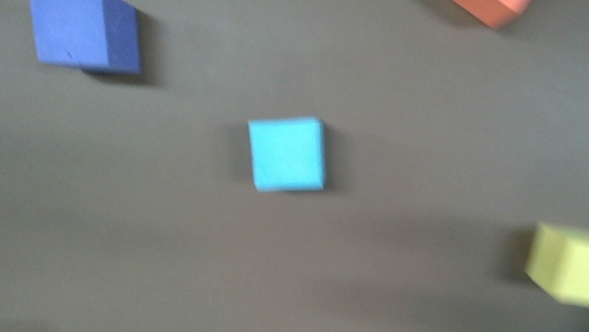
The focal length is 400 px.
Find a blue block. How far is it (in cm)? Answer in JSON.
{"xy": [287, 155], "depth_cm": 35.8}
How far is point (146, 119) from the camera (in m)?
0.412
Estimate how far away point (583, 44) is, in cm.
38.2
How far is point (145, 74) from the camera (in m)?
0.400
